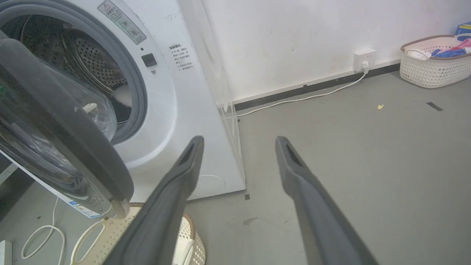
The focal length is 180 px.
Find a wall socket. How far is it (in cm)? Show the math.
Position in the image: (363, 55)
Endpoints: (353, 59), (375, 60)
Apparent size = √((375 - 353)² + (60 - 59)²) = 22 px
Real size ≈ 10.6 cm
Distance = focal length · real size / apparent size = 180 · 10.6 / 22 = 86.7 cm
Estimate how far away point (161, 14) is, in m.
0.289
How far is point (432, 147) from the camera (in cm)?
56.3
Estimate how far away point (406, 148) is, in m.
0.586
